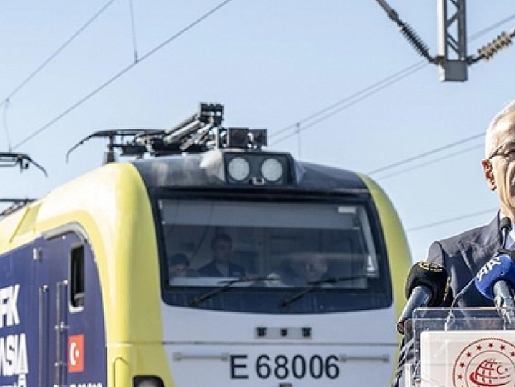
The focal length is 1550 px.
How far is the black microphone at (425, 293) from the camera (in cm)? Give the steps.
Opposite edges: (419, 261), (402, 334)
Actual size parallel to the image plane ~ 15.1 cm
Size in pixels = sqrt((419 - 402)**2 + (334 - 261)**2) = 75 px
Depth = focal length * actual size / size in pixels = 1550 * 15.1 / 75 = 312.1 cm
